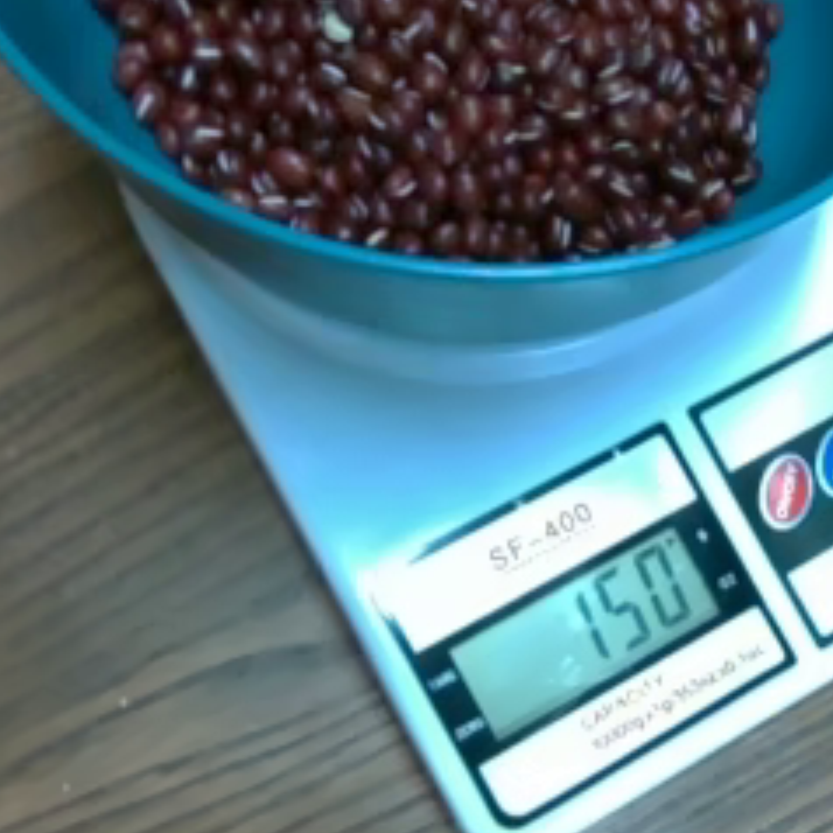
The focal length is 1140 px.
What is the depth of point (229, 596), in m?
0.23
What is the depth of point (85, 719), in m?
0.23
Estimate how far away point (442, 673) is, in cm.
21.8
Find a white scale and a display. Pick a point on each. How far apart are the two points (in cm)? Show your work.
White scale: at (652, 516), depth ≈ 22.8 cm
Display: at (628, 607), depth ≈ 22.5 cm
Offset in the image plane ≈ 1.9 cm
Depth offset = 22.8 - 22.5 = 0.3 cm
Straight-line distance = sqrt(offset in the image plane^2 + depth offset^2) = sqrt(1.9^2 + 0.3^2) = 1.9 cm
